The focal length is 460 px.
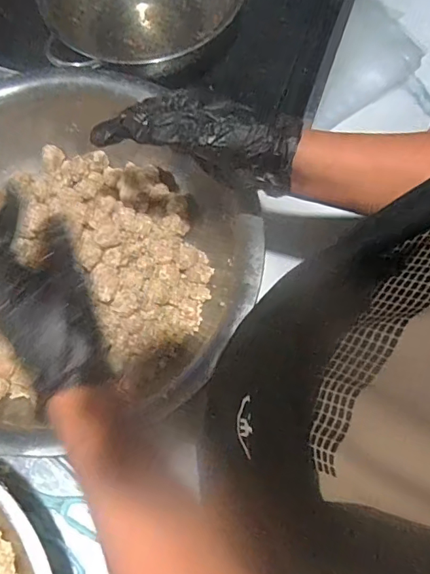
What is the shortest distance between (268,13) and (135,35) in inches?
7.55

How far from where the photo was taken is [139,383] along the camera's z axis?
1.605ft

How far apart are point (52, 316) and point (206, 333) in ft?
0.863

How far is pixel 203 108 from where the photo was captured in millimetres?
370

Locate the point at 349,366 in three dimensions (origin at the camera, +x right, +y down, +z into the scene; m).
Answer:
(0.055, 0.034, 0.200)

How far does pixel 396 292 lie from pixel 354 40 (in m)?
0.554

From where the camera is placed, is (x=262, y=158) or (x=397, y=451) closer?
(x=397, y=451)

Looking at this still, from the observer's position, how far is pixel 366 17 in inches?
26.38

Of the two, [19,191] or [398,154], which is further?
[19,191]

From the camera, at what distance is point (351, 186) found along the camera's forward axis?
0.383 meters

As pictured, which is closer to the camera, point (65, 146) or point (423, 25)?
point (65, 146)

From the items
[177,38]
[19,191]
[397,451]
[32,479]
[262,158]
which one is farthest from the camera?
[177,38]

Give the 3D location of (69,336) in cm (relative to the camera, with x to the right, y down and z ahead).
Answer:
(-9.0, 3.0, 27.5)

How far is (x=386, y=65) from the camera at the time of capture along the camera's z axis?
65.8 centimetres

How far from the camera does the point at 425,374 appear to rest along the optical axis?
0.590ft

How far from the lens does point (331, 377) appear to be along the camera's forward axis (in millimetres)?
199

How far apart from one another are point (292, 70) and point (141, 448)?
54.2 centimetres

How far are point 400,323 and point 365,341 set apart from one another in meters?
0.016

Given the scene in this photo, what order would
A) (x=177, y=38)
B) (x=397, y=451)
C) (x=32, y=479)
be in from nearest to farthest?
1. (x=397, y=451)
2. (x=32, y=479)
3. (x=177, y=38)

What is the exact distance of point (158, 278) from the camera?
0.516m

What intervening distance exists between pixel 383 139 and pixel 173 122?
16.6 centimetres

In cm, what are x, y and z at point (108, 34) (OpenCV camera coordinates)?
(-15.6, -36.2, 66.4)

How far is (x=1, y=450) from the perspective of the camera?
0.377 meters
